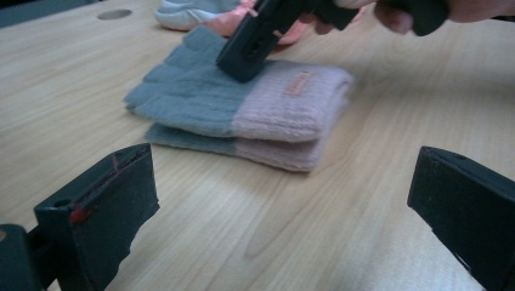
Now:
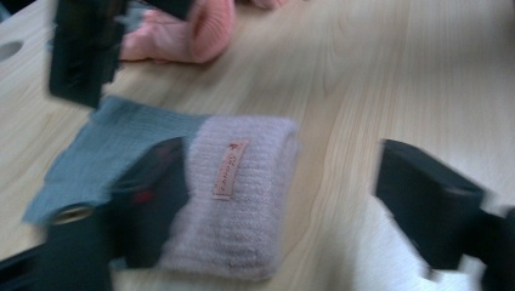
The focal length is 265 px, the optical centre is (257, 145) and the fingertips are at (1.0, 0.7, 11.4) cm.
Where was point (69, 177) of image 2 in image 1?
[164, 80]
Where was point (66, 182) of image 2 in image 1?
[160, 83]
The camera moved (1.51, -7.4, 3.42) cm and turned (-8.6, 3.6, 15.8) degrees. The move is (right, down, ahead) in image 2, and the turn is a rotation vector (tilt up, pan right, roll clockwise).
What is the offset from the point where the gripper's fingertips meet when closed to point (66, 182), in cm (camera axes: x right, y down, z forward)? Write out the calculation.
Match in image 1: (160, 83)
Lens distortion: small
With the camera's turn undone = (160, 83) rotated by (8.6, -3.6, -15.8) degrees = (116, 71)
Parallax in y = 71 - 182 = -111 px
Pixels from centre = 71 - 145 = -74 px
Depth = (focal length * move down - pixels from centre * move ahead) / parallax = (265 * (-7.4) - (-74) * 3.42) / (-111) = (-1961 - (-253.08)) / (-111) = -1707.92 / (-111) = 15.4 cm
Right of the camera ≈ -11.3 cm
Down from the camera ≈ 2.2 cm
Offset = (right, down, depth) - fingertips = (-11.3, 2.2, 15.4) - (1.0, 0.7, 11.4) = (-12.3, 1.5, 4.0) cm
Between the fingers? no
